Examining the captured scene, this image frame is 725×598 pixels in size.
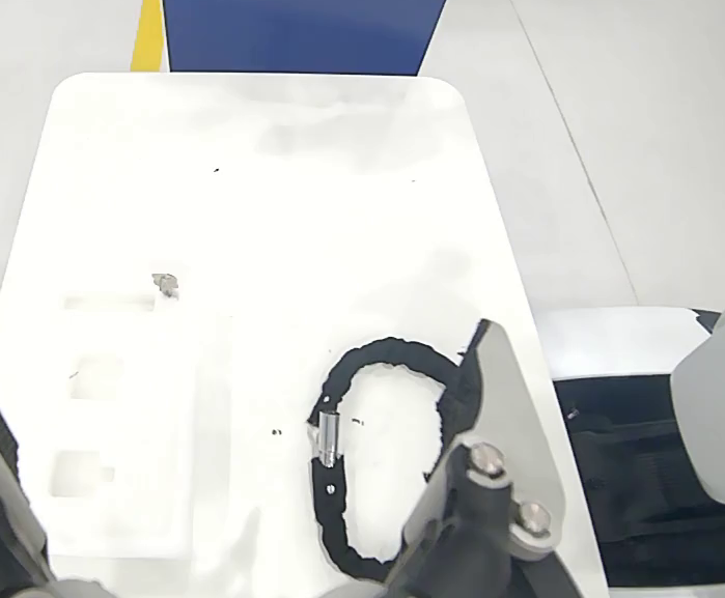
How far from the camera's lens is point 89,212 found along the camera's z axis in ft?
1.795

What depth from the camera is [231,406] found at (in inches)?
18.93

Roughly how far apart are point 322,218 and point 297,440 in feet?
0.910

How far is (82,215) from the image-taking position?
54.3 centimetres

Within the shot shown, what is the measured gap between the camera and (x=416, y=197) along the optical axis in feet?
2.211

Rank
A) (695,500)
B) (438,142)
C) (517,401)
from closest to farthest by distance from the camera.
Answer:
1. (517,401)
2. (438,142)
3. (695,500)

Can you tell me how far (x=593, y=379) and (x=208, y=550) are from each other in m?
0.710

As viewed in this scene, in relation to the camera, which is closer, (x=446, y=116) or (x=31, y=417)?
(x=31, y=417)

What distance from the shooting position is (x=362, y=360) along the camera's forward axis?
1.701 feet

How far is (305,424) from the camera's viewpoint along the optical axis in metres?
0.491

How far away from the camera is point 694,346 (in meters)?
0.995

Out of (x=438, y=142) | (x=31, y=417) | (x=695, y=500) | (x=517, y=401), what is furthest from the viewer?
(x=695, y=500)

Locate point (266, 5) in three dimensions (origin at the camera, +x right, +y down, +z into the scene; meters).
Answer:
(-0.131, -0.422, 0.695)

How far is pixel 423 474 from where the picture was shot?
49.7 cm

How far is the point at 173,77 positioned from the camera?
69.1cm

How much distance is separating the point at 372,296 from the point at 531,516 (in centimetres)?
49.5

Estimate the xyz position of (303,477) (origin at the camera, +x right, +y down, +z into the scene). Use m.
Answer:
(-0.053, 0.167, 0.466)

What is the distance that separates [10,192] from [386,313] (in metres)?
1.205

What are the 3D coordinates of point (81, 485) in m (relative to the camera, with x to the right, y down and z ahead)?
(-0.237, 0.164, 0.382)

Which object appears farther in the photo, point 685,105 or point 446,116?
point 685,105

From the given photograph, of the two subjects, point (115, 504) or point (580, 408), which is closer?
point (115, 504)

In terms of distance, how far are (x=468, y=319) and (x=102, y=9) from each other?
5.941ft

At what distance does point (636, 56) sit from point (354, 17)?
1.771 m
